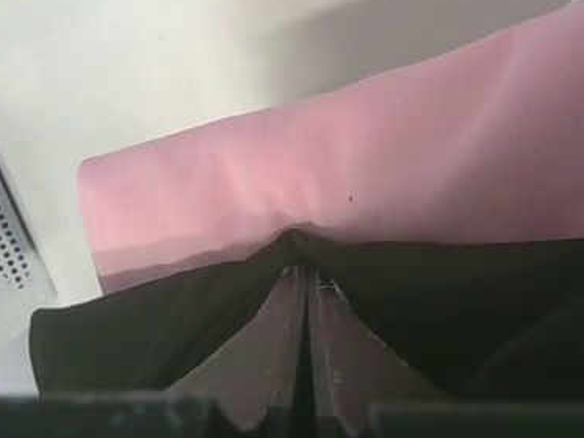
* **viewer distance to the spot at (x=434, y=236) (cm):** 16
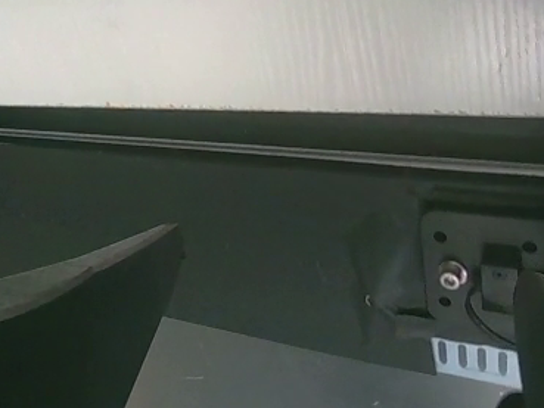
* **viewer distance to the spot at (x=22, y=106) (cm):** 35
